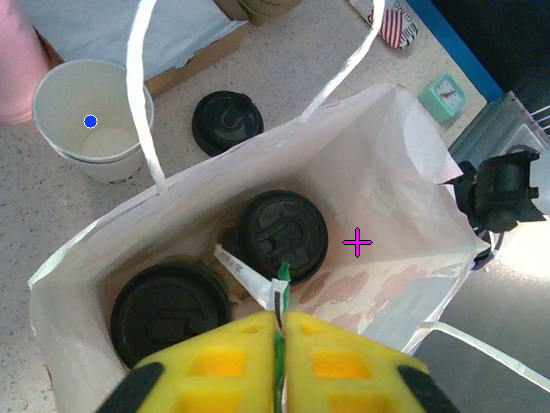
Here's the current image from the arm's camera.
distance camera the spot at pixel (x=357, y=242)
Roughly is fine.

approx. 304 mm

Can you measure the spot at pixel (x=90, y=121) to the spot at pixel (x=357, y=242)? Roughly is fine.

approx. 291 mm

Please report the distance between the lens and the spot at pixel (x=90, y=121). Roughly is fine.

approx. 339 mm

